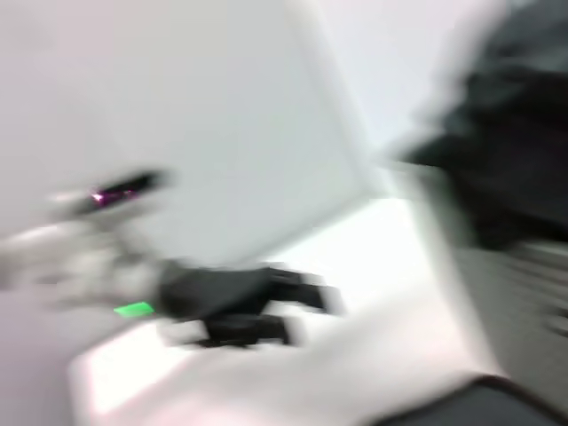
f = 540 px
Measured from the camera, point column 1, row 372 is 782 mm away.
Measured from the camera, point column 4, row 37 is 732 mm away.
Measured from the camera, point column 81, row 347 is 822 mm away.
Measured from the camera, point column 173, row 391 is 619 mm away.
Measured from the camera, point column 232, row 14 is 856 mm away.
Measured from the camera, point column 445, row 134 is 378 mm away.
